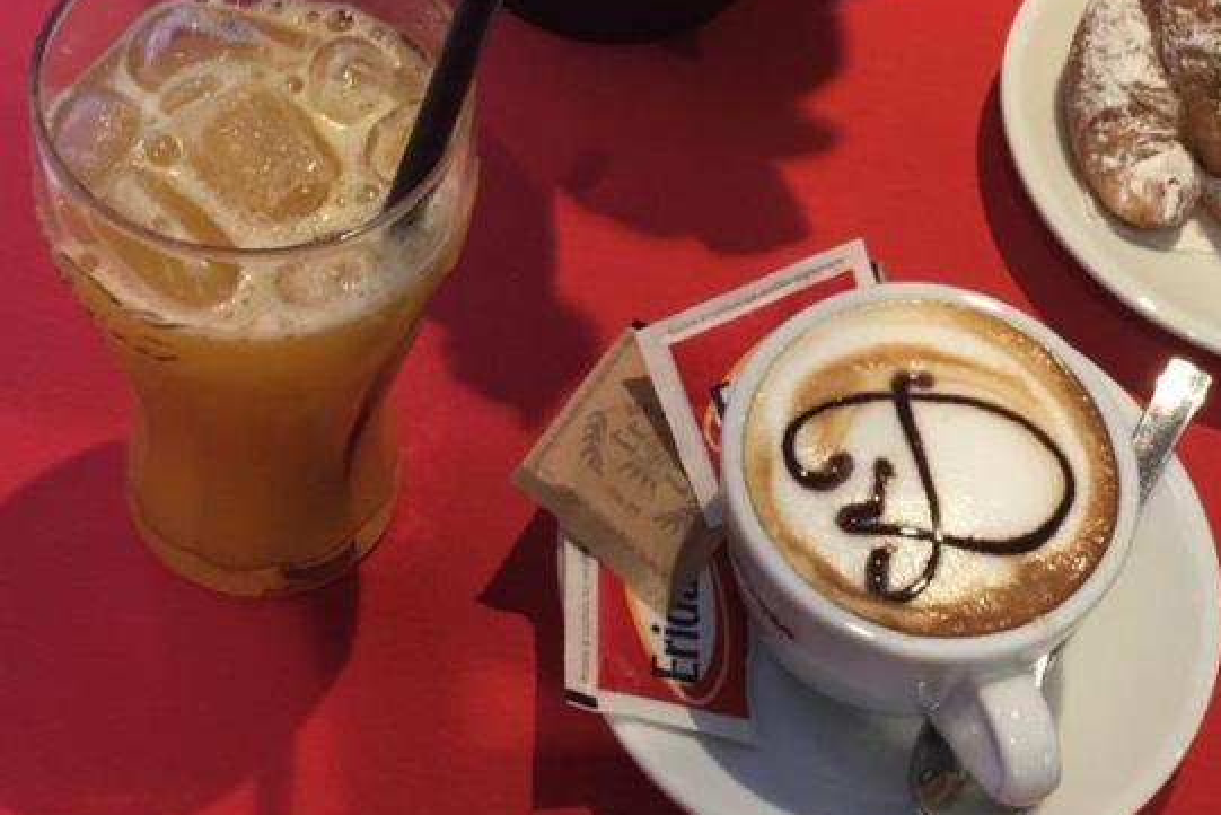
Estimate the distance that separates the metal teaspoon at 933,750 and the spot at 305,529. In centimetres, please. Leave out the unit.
15
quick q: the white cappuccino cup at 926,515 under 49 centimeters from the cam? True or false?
False.
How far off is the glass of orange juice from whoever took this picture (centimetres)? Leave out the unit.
68
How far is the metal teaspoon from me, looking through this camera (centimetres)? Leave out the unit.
68
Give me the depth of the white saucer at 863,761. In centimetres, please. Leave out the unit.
68
